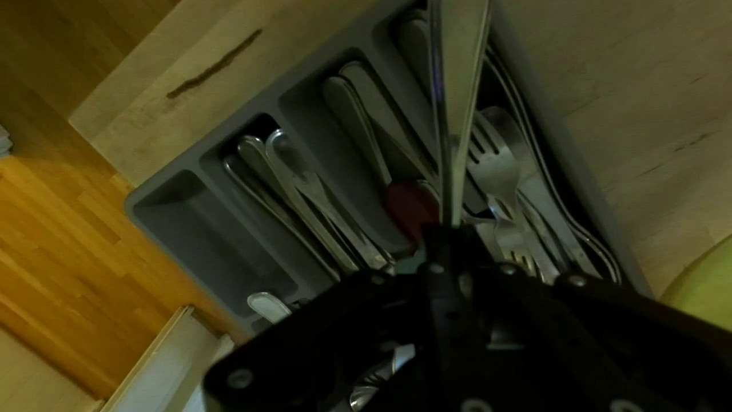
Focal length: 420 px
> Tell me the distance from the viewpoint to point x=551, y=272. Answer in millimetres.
270
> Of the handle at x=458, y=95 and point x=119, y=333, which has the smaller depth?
handle at x=458, y=95
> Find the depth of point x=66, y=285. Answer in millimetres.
1776
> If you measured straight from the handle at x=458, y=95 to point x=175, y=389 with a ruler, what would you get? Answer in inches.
68.0
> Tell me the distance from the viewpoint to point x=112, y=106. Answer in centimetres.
29.0
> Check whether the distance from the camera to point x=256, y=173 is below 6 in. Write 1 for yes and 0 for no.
0
